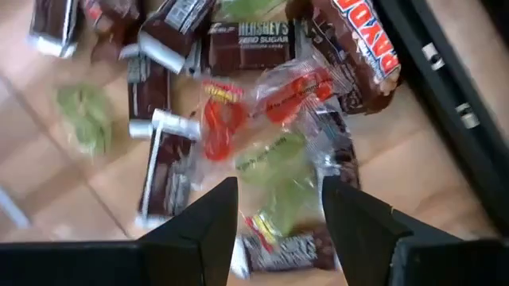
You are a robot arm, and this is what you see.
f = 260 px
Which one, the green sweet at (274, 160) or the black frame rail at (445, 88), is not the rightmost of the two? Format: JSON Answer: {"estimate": "the green sweet"}
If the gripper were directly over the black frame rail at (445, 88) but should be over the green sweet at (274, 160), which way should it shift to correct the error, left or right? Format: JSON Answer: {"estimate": "left"}
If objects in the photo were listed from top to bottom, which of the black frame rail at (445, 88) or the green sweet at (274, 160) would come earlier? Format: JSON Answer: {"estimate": "the black frame rail"}
